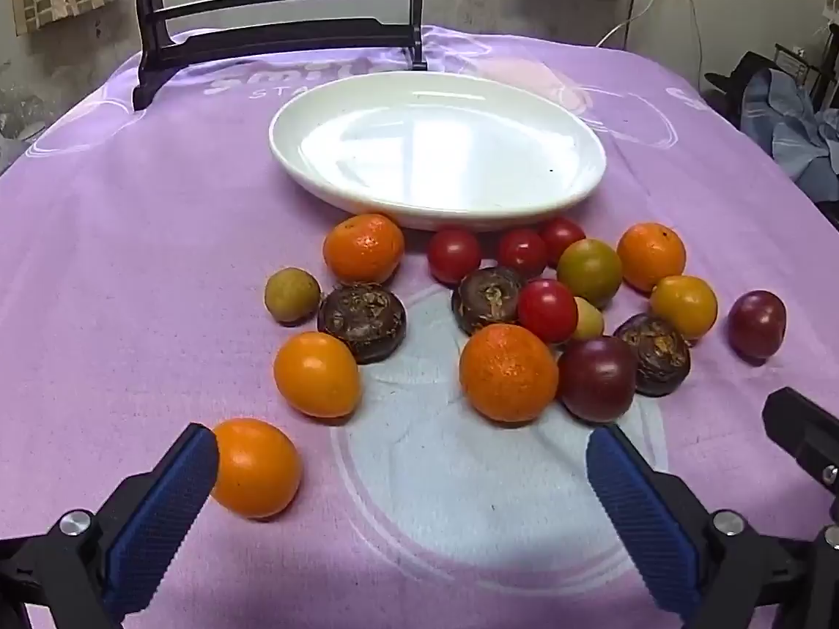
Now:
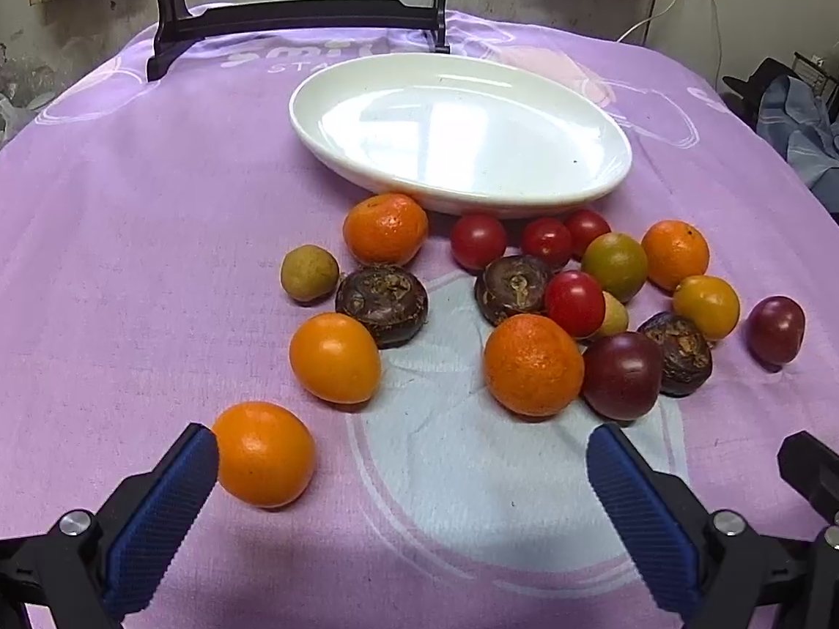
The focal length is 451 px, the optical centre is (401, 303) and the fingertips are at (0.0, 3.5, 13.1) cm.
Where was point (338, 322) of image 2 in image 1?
[318, 340]
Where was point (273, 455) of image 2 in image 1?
[260, 467]
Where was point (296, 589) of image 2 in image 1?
[288, 593]
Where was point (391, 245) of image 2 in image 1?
[369, 264]
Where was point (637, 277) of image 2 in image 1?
[612, 280]
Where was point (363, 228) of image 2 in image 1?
[341, 249]
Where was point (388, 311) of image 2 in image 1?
[367, 328]
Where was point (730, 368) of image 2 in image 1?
[711, 365]
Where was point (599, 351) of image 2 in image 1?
[574, 355]
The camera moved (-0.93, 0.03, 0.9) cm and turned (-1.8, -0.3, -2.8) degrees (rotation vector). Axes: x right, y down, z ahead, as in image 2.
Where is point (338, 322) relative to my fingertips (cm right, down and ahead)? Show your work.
Same point in image 1: (318, 340)
Lens distortion: small
Without the rotation = (318, 340) rotated by (1.8, 0.3, 2.8) degrees = (319, 322)
Disparity in x = 319 - 338 = -19 px
Pixels from centre = 319 - 401 = -82 px
Depth = (focal length * move right - pixels from centre * move ahead) / disparity = (451 * (-0.93) - (-82) * 0.9) / (-19) = (-419.43 - (-73.8)) / (-19) = -345.63 / (-19) = 18.2 cm
Right of the camera = (x - centre x) * depth / focal length = (338 - 401) * 18.2 / 451 = -2.5 cm
Down from the camera = (y - centre y) * depth / focal length = (322 - 303) * 18.2 / 451 = 0.8 cm
From the fingertips = (right, down, depth) - fingertips = (-2.5, 0.8, 18.2) - (0.0, 3.5, 13.1) = (-2.5, -2.7, 5.1) cm
Would the fingertips close on that exact spot? no
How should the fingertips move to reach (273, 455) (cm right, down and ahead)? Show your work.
Same point in image 1: (260, 467)
Lens distortion: too large to triangulate
Depth by eye: about 13.8 cm
Right of the camera: about -4.2 cm
Down from the camera: about 5.0 cm
From the fingertips = (right, down, depth) - fingertips = (-4.2, 5.0, 13.8) - (0.0, 3.5, 13.1) = (-4.2, 1.5, 0.7) cm
Would the fingertips close on that exact spot? maybe
